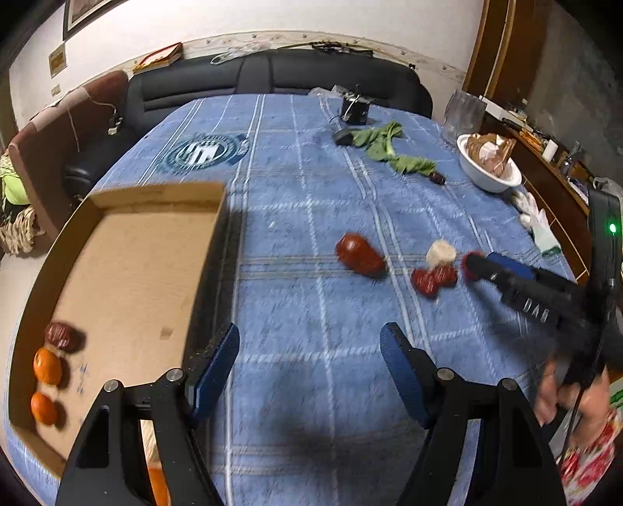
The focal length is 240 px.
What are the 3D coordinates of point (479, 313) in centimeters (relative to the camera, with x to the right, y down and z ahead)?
(17.3, 5.3, 19.5)

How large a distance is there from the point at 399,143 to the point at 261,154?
0.267 meters

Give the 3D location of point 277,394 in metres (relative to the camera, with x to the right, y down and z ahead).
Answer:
(-0.023, 0.091, 0.145)

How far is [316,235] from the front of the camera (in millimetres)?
234

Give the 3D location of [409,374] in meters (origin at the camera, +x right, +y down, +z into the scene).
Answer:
(0.037, 0.042, 0.077)

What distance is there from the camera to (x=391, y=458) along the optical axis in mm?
118

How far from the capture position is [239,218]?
24.0 centimetres

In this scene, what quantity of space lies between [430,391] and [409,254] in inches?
7.24

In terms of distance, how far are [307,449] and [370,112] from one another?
62.8 cm

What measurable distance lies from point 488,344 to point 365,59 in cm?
139.2

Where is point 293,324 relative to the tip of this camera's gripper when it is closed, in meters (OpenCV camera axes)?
(-0.013, 0.013, 0.048)

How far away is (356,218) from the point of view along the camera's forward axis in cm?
25.2

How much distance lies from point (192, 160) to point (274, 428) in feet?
1.156

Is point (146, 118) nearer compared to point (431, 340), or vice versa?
point (431, 340)

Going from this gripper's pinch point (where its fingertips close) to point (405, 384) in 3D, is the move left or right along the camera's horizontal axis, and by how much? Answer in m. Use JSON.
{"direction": "right", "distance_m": 0.037}

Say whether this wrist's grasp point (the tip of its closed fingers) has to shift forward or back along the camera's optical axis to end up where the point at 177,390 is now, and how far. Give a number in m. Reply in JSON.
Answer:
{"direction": "back", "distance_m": 0.068}

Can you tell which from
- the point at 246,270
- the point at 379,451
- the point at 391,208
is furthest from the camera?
the point at 391,208

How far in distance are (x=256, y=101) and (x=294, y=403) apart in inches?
23.97

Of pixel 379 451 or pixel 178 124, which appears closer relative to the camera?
pixel 379 451

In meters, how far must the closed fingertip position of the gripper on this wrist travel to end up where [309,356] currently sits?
0.048

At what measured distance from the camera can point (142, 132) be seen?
1.020 m

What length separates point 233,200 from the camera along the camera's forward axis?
10.06 inches

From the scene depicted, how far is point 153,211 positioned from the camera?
23.0 centimetres

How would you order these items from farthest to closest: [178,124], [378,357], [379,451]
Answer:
[178,124], [378,357], [379,451]

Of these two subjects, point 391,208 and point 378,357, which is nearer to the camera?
point 378,357

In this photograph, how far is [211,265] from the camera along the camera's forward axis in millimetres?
193

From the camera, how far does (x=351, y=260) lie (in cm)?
20.0
